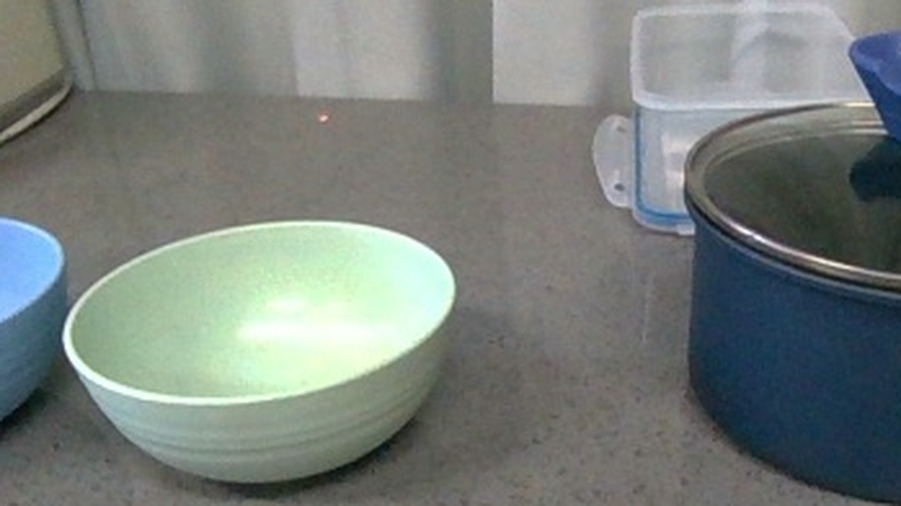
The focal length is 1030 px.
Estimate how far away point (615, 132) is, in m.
0.645
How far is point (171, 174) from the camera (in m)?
0.623
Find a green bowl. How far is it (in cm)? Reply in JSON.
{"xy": [262, 349], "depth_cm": 41.7}
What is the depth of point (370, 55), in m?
0.729
